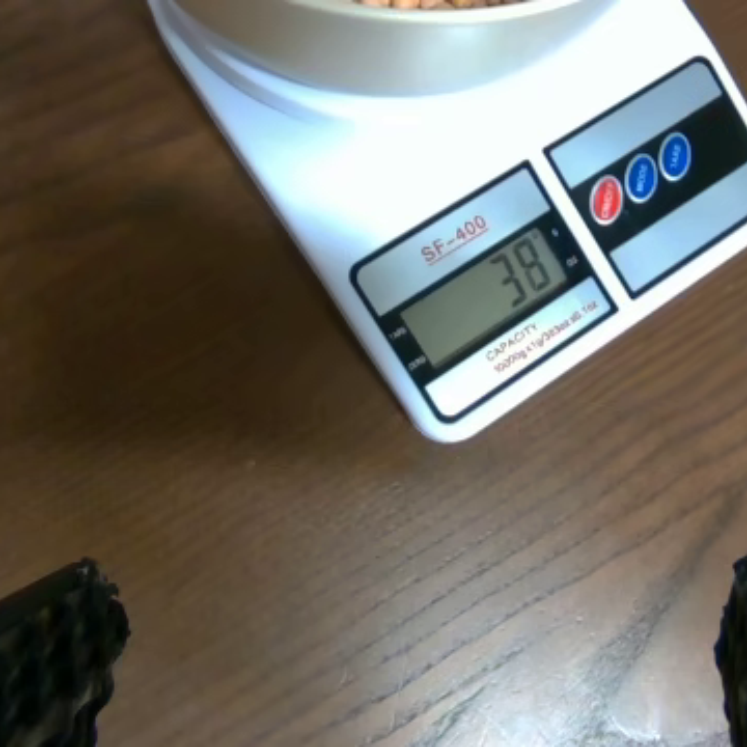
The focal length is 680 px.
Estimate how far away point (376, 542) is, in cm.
20.8
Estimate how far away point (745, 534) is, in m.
0.228
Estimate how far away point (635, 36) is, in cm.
22.0
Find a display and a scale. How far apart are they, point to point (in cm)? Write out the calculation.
Display: at (496, 289), depth ~ 20.6 cm
Scale: at (511, 208), depth ~ 20.8 cm
Offset across the image ~ 2.6 cm
Depth offset = 20.8 - 20.6 = 0.2 cm
Distance = sqrt(offset across the image**2 + depth offset**2) = sqrt(2.6**2 + 0.2**2) = 2.6 cm
